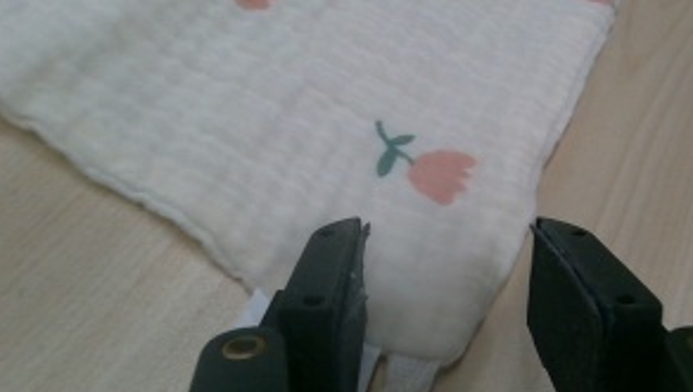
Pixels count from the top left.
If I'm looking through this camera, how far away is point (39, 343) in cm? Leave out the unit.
10.3
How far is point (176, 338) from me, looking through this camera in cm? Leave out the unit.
10.7
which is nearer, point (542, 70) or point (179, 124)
point (179, 124)
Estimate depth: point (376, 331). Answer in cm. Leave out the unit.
11.2
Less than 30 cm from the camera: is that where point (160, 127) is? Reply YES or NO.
YES.
